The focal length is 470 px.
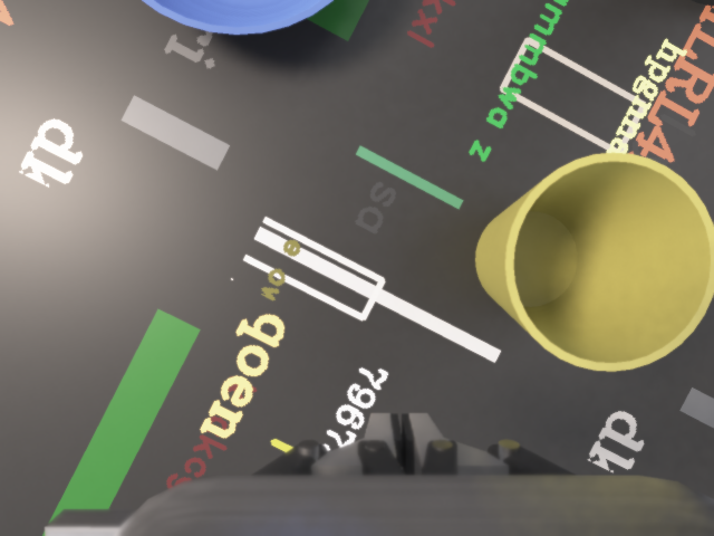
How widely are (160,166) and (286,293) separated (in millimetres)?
88

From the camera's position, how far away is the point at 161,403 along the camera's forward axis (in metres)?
0.240

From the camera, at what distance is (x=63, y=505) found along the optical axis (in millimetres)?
240

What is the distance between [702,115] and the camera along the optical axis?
0.807 feet

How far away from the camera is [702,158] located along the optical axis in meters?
0.247

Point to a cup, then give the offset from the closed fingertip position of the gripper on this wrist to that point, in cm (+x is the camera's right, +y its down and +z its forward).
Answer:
(602, 261), offset (10.4, -5.1, 9.0)

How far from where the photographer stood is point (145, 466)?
9.48 inches

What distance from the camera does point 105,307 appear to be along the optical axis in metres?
0.237

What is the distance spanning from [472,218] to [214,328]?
0.468 feet

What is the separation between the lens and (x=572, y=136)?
24.4cm

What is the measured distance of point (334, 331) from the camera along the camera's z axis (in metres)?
0.242

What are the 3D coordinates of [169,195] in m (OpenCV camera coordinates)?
(-0.094, -0.036, 0.236)

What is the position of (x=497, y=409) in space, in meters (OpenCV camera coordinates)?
(0.073, 0.074, 0.247)

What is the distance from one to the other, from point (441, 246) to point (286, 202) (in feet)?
0.269

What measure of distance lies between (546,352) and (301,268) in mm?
134
